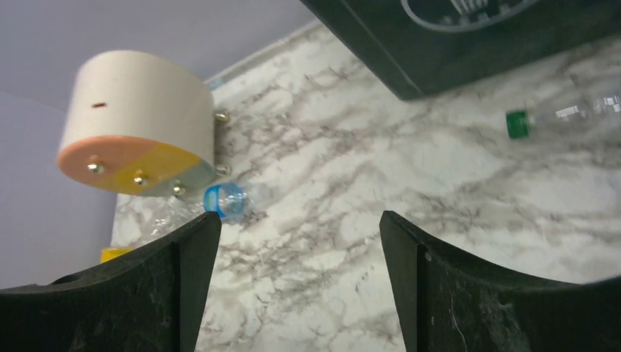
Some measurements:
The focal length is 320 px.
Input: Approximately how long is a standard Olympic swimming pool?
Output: 50 metres
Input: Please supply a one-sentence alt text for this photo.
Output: Two black gripper fingers extend over a marble-patterned surface holding clear plastic bottles, a cream and orange curved object and a dark green object.
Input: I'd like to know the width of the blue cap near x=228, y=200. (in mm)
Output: about 75 mm
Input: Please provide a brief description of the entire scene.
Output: The photo looks across a white marble-patterned surface with grey veining, with two black gripper fingers in the foreground. Clear plastic bottles, one with a blue cap and one with a green cap, lie on the surface. A curved cream and orange object with metal fasteners stands at the left, and part of a dark green object is visible at the top.
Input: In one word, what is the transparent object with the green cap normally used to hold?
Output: Liquid
